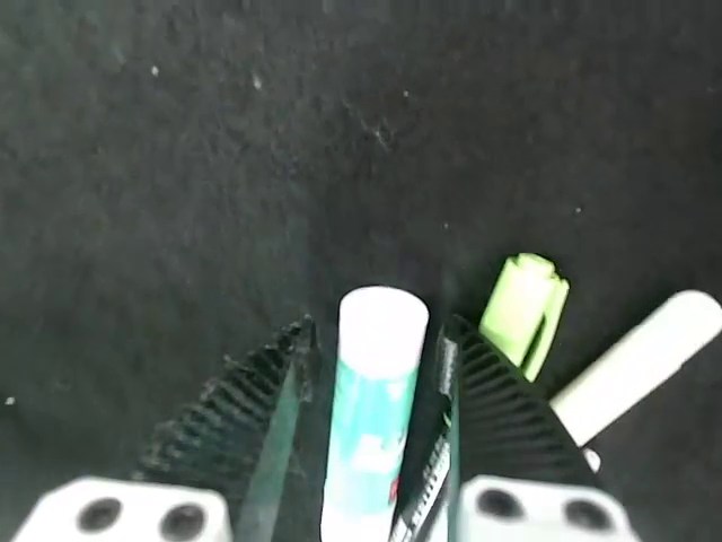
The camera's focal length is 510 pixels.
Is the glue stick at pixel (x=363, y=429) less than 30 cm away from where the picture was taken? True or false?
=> true
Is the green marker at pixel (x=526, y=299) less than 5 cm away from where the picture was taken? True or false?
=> false
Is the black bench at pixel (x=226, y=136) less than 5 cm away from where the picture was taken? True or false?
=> false
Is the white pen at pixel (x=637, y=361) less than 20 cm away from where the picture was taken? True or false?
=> true
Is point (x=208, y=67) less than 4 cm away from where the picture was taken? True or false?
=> false
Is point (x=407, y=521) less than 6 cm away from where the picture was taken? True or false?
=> false
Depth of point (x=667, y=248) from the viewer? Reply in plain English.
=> Roughly 12 cm.
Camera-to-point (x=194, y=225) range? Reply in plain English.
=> The depth is 12 cm.
